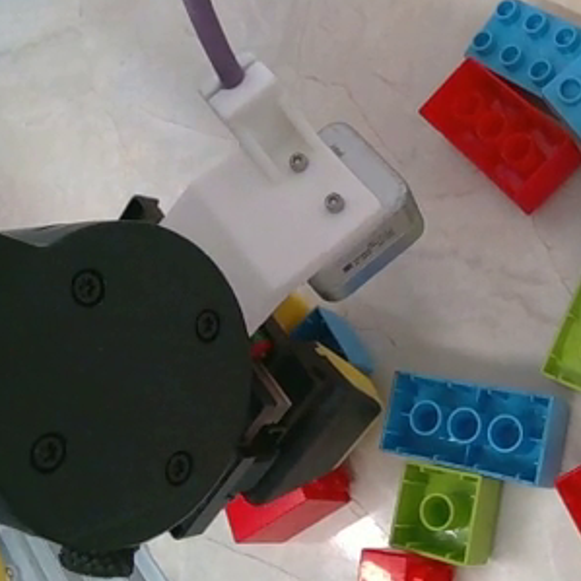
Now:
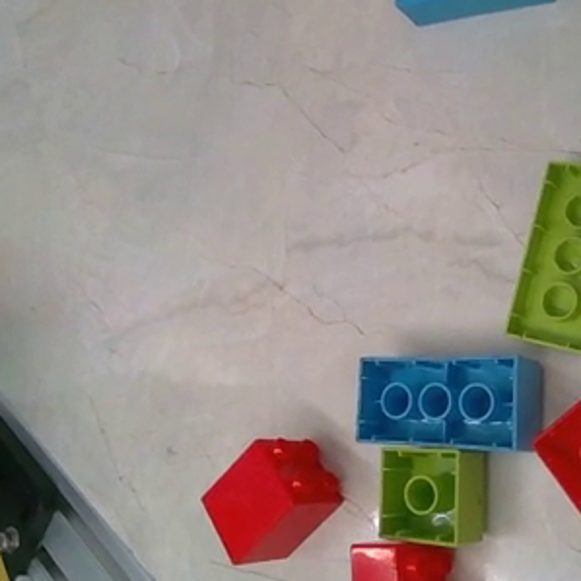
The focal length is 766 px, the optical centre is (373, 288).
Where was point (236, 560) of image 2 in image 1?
[237, 540]
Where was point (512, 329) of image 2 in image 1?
[548, 369]
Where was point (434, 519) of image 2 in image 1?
[443, 536]
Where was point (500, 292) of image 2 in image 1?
[538, 330]
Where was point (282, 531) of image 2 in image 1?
[287, 520]
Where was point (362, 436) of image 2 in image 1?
[386, 445]
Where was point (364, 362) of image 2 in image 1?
[399, 375]
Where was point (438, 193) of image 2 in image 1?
[491, 223]
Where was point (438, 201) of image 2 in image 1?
[489, 231]
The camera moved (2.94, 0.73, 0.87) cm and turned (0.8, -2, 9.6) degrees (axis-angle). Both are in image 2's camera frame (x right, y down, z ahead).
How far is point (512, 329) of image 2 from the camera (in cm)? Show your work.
Match in image 1: (548, 369)
Lens distortion: small
With the camera's turn undone = (548, 369) rotated by (-0.8, 2, -9.6) degrees = (589, 348)
Disparity in x = 589 - 512 = 77 px
Pixels from centre = 589 - 373 = 216 px
Depth = (focal length * move right - pixels from centre * move ahead) / disparity = (766 * 2.94 - 216 * 0.87) / 77 = (2252.04 - 187.92) / 77 = 2064.12 / 77 = 26.8 cm
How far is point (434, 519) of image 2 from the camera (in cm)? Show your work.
Match in image 1: (443, 536)
Lens distortion: small
With the camera's turn undone = (443, 536) rotated by (-0.8, 2, -9.6) degrees = (512, 531)
Disparity in x = 512 - 434 = 78 px
Pixels from centre = 512 - 373 = 139 px
Depth = (focal length * move right - pixels from centre * move ahead) / disparity = (766 * 2.94 - 139 * 0.87) / 78 = (2252.04 - 120.93) / 78 = 2131.11 / 78 = 27.3 cm
